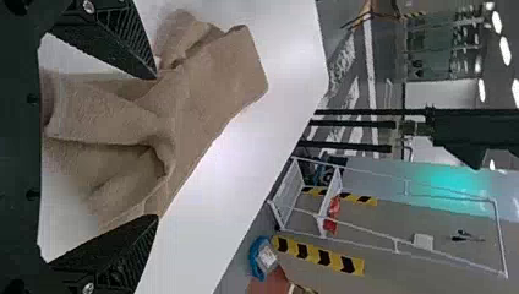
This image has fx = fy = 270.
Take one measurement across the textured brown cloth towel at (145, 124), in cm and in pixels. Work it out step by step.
True size ≈ 37.8 cm
Edge pixels: (48, 170), (262, 69)
Size in the image = sqrt((262 - 48)^2 + (170 - 69)^2) = 237 px
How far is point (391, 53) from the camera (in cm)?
660.7
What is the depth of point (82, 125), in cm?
27.8
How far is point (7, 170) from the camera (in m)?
0.094
